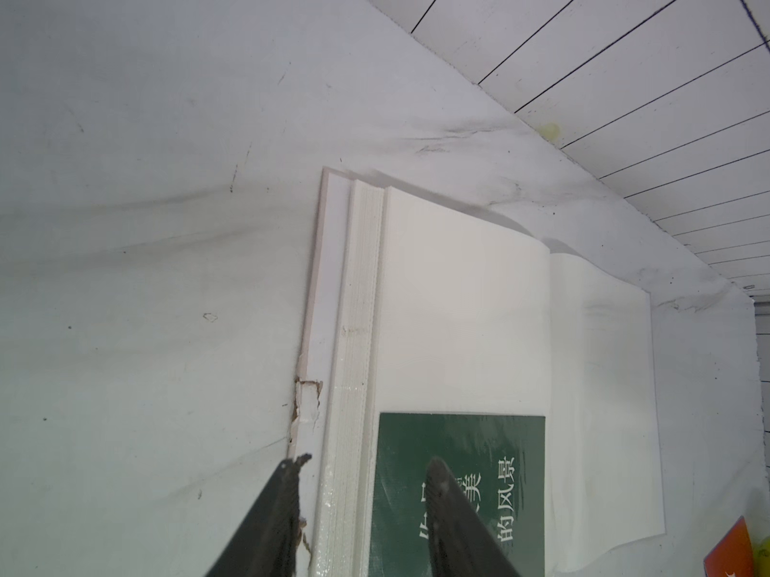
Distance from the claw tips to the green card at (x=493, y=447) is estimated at 6.1 inches.
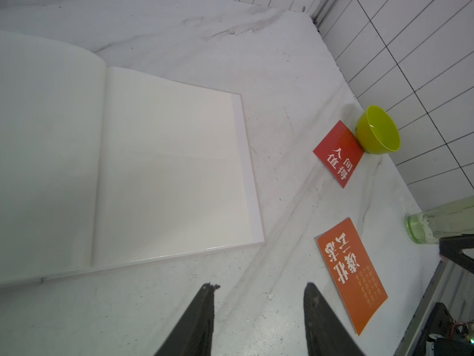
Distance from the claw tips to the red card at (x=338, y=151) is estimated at 15.1 inches.
